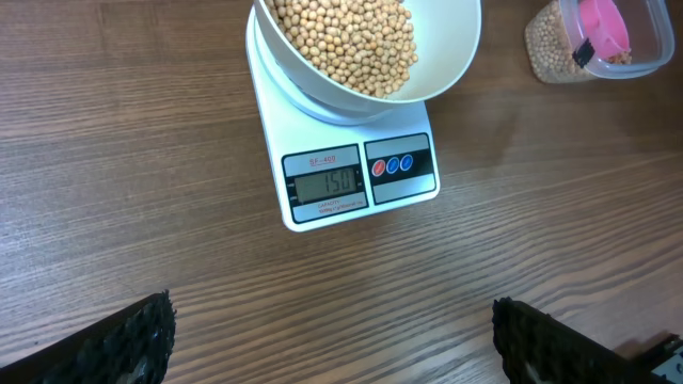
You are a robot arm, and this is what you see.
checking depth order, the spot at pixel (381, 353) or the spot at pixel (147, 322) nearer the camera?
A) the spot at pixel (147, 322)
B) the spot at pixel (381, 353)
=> A
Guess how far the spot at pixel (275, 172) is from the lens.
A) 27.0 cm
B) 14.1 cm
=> A
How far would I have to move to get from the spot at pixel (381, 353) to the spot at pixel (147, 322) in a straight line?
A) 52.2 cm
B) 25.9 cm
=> B
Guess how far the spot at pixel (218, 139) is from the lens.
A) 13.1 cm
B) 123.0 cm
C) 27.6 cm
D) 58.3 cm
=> C
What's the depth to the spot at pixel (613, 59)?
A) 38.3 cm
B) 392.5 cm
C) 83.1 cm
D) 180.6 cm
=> A
